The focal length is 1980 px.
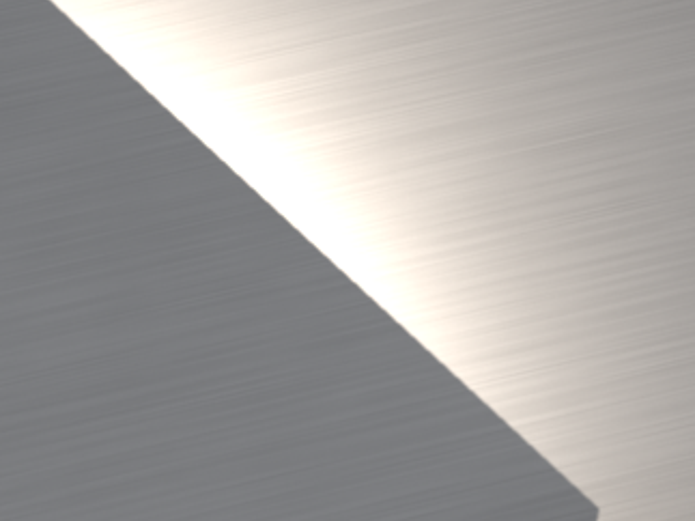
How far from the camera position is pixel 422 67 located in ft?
1.594

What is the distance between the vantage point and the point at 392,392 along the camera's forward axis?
1.490 feet

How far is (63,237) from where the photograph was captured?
46.4 cm

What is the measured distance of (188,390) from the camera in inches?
17.77

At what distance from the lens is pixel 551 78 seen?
1.597 ft

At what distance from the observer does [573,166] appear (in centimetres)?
47.8
